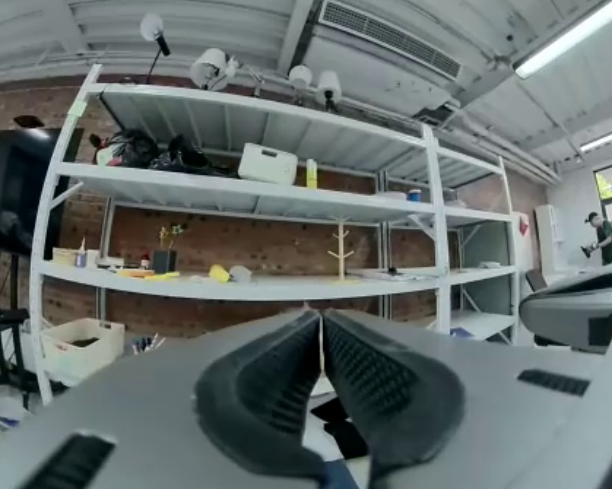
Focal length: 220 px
range to the surface at (433, 320) (m):
1.67
range to the surface at (431, 316) (m):
1.84
range to the surface at (454, 145) (m):
2.13
